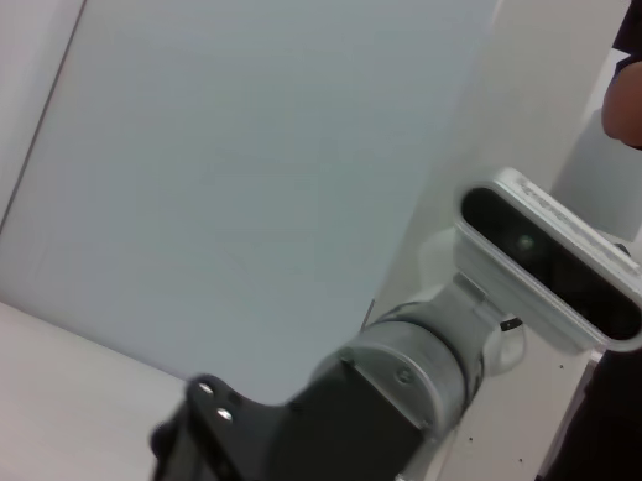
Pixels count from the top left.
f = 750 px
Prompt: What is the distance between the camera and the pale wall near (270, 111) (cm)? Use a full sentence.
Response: From the lens, the pale wall near (270, 111) is about 74.9 cm away.

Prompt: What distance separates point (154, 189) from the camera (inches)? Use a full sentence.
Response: The z-distance from the camera to point (154, 189) is 30.1 in.

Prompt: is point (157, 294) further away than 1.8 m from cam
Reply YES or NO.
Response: NO

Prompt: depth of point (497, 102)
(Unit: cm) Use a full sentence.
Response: Relative to the camera, point (497, 102) sits at a depth of 152.2 cm.

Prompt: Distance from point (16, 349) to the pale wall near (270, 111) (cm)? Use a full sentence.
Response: Point (16, 349) lies at a distance from the pale wall near (270, 111) of about 32.8 cm.

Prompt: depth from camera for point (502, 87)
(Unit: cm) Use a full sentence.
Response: Seen from the camera, point (502, 87) lies at a depth of 152.5 cm.

